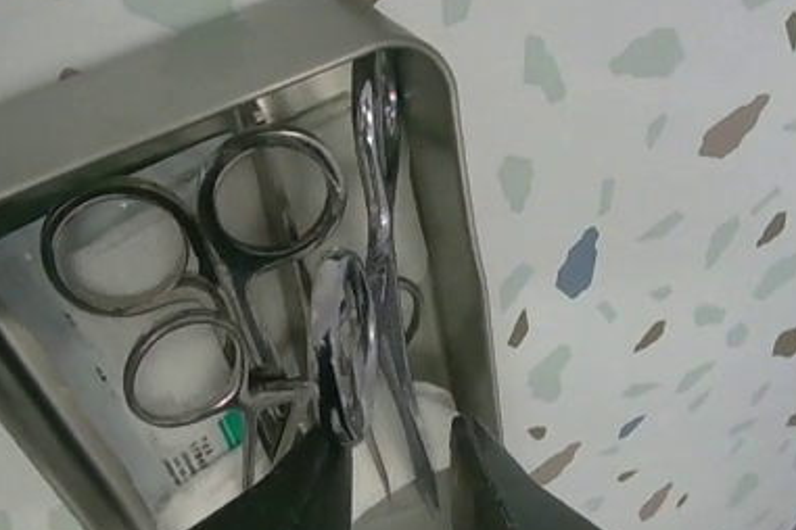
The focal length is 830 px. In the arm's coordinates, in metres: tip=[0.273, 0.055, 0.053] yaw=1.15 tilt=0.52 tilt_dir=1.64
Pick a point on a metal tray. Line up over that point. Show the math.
Metal tray: at (141, 105)
Spot straight below the gripper: (305, 303)
Gap right in the image ≈ -0.031 m
Gap up in the image ≈ 0.059 m
Image right, in the arm's axes = (cos(yaw), sin(yaw)) = (cos(1.15), sin(1.15)) = (0.408, 0.913)
Image up, in the arm's axes = (-sin(yaw), cos(yaw)) = (-0.913, 0.408)
Move = gap right · image right + gap up · image up = -0.031 · (0.408, 0.913) + 0.059 · (-0.913, 0.408) = (-0.067, -0.004) m
Goal = tip + move = (0.273, 0.055) + (-0.067, -0.004) = (0.206, 0.051) m
Length of the move = √((-0.067)² + (-0.004)²) = 0.067 m
Lined up before moving (within 0.02 m)? 0.067 ≥ 0.02, so no
